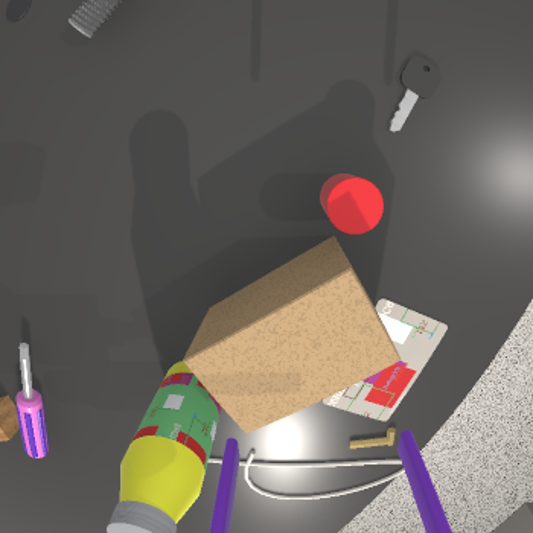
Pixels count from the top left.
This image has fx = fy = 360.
**If I'm the end effector, what's the offset to the cylinder at 352,203 from my fingertips (millimeters)? Answer in JSON. Positive means right and up and forward.**
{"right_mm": 18, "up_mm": 76, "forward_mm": 66}

**Along the approach vector, what's the offset from the TCP to the hex key at 375,442 (millimeters)? Answer in JSON.**
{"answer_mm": 103}

**The bottle at 165,462, left or right of the fingertips, and how much (millimeters)? Answer in JSON. Use signs: + is right.**
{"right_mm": -69}

**Give the two-axis move, ignoring depth, that centers the gripper on the key at 414,87. [millimeters] Answer in JSON. Positive means right and up.**
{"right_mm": 59, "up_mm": 140}

**Tell me the distance between the camera and the card at 399,378. [millimeters] Answer in JSON.**
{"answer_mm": 233}

